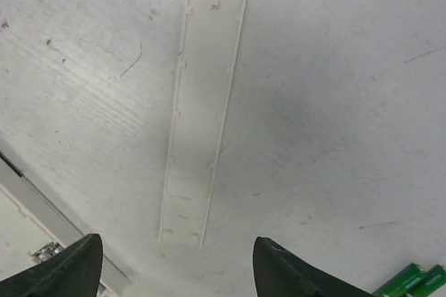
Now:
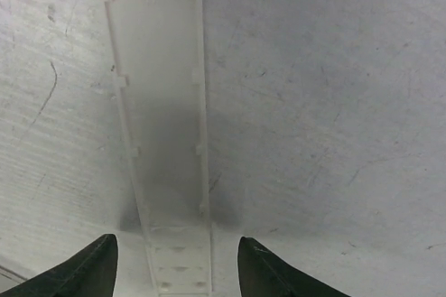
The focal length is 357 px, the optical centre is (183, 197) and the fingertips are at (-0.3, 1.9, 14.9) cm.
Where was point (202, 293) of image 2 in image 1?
[194, 245]
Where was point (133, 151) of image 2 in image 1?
[175, 112]
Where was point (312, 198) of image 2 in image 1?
[286, 171]
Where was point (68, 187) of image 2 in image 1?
[121, 134]
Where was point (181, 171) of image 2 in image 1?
[203, 135]
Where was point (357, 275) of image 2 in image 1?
[311, 246]
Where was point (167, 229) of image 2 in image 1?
[181, 181]
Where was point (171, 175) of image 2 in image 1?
[195, 136]
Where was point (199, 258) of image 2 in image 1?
[199, 210]
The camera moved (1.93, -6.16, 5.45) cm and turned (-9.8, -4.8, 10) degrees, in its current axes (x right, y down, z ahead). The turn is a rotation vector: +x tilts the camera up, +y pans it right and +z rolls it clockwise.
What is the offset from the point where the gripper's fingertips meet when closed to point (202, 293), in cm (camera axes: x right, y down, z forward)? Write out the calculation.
Same point in image 1: (194, 245)
Lens distortion: small
Without the rotation = (194, 245) rotated by (9.8, 4.8, -10) degrees = (227, 179)
Disparity in y = 179 - 293 = -114 px
Pixels from centre = 179 - 197 = -18 px
Depth = (focal length * move down - pixels from centre * move ahead) / disparity = (357 * (-6.16) - (-18) * 5.45) / (-114) = (-2199.12 - (-98.1)) / (-114) = -2101.02 / (-114) = 18.4 cm
Right of the camera = (x - centre x) * depth / focal length = (202 - 183) * 18.4 / 357 = 1.0 cm
Down from the camera = (y - centre y) * depth / focal length = (293 - 197) * 18.4 / 357 = 4.9 cm
From the fingertips = (right, down, depth) - fingertips = (1.0, 4.9, 18.4) - (-0.3, 1.9, 14.9) = (1.3, 3.0, 3.5) cm
Between the fingers? no
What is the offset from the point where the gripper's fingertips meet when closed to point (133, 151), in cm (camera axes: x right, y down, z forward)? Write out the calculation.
Same point in image 1: (175, 112)
Lens distortion: small
Without the rotation = (175, 112) rotated by (9.8, 4.8, -10) degrees = (184, 45)
Disparity in y = 45 - 151 = -106 px
Pixels from centre = 45 - 197 = -152 px
Depth = (focal length * move down - pixels from centre * move ahead) / disparity = (357 * (-6.16) - (-152) * 5.45) / (-106) = (-2199.12 - (-828.4)) / (-106) = -1370.72 / (-106) = 12.9 cm
Right of the camera = (x - centre x) * depth / focal length = (133 - 183) * 12.9 / 357 = -1.8 cm
Down from the camera = (y - centre y) * depth / focal length = (151 - 197) * 12.9 / 357 = -1.7 cm
From the fingertips = (right, down, depth) - fingertips = (-1.8, -1.7, 12.9) - (-0.3, 1.9, 14.9) = (-1.5, -3.6, -2.0) cm
Between the fingers? no
